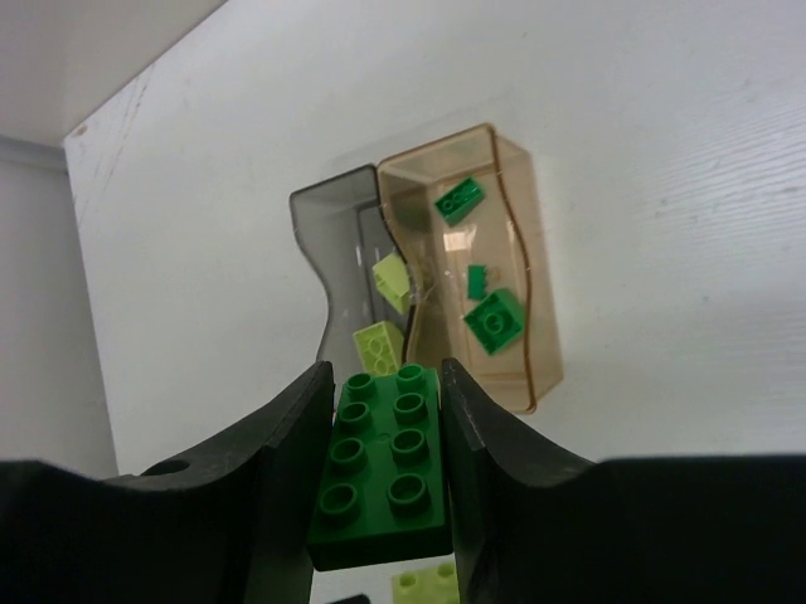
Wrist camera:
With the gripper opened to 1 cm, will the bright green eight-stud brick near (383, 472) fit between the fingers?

No.

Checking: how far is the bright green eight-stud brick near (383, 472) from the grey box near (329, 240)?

29.2 cm.

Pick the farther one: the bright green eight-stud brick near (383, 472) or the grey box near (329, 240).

The grey box.

